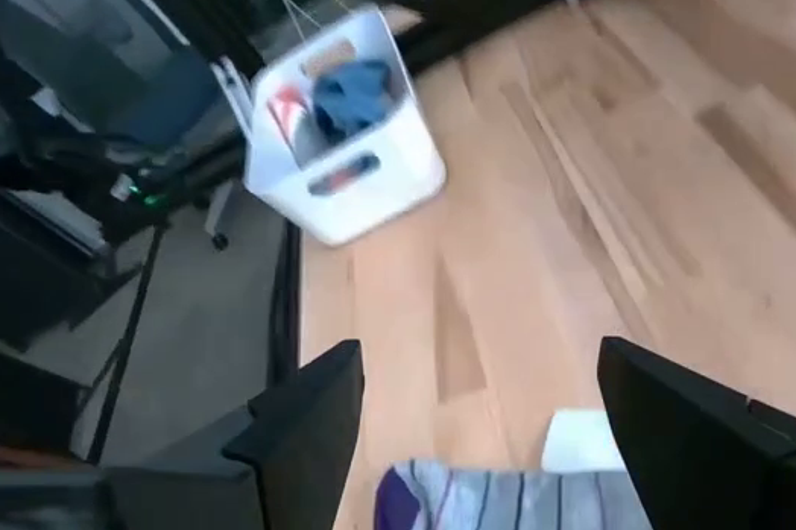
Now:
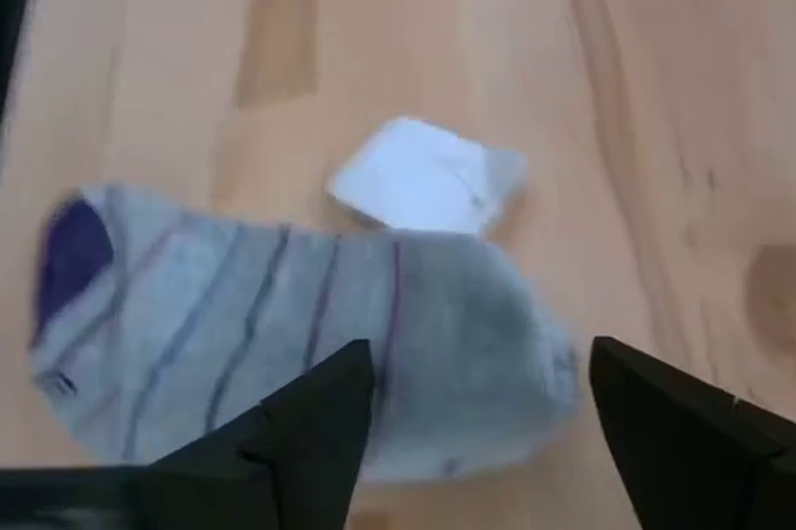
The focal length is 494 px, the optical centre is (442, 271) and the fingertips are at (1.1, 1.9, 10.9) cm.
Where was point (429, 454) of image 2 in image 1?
out of view
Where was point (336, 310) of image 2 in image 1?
[568, 522]
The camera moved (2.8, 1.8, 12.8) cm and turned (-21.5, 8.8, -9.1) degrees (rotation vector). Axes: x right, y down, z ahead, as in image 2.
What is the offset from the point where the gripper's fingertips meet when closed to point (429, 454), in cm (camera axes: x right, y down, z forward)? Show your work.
Same point in image 1: out of view, so can't triangulate
Depth ≈ 11.2 cm
Right of the camera = (x - centre x) · depth / focal length = (429 - 442) · 11.2 / 494 = -0.3 cm
Down from the camera = (y - centre y) · depth / focal length = (454 - 271) · 11.2 / 494 = 4.1 cm
From the fingertips = (right, down, depth) - fingertips = (-0.3, 4.1, 11.2) - (1.1, 1.9, 10.9) = (-1.4, 2.2, 0.3) cm
Between the fingers? no
